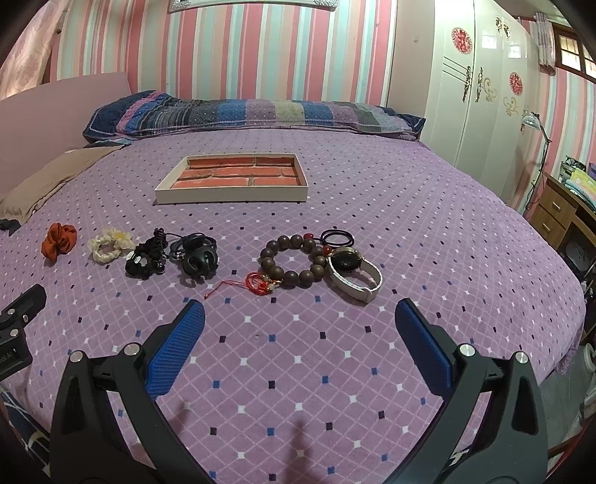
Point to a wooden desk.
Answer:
(559,212)

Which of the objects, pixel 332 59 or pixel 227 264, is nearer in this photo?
pixel 227 264

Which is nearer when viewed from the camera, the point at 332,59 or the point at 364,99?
the point at 332,59

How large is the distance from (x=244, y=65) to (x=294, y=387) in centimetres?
198.0

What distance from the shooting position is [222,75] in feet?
4.708

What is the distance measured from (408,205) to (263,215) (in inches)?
13.75

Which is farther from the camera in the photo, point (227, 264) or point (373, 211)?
point (373, 211)

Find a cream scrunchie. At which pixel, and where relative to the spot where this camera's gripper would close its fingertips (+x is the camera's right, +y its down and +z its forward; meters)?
(110, 244), offset (-0.329, -0.024, 0.176)

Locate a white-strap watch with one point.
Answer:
(354, 276)

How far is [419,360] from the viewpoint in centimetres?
7.7

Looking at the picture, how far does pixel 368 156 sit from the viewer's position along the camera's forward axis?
827 mm

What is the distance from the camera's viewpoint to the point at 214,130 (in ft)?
3.582

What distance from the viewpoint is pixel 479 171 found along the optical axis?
4.842 ft

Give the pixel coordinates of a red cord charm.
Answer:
(257, 285)

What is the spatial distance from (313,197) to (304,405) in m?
0.411

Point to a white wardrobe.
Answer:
[481, 86]

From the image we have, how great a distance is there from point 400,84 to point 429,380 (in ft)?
6.628

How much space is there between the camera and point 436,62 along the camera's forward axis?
0.982m

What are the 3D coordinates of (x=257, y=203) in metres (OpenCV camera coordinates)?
(-0.082, -0.068, 0.460)

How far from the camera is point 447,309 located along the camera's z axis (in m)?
0.259

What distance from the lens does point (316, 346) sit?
0.223 meters

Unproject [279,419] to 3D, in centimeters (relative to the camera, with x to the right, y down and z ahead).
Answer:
(-1.7, 16.7, 16.3)

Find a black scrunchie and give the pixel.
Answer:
[146, 257]
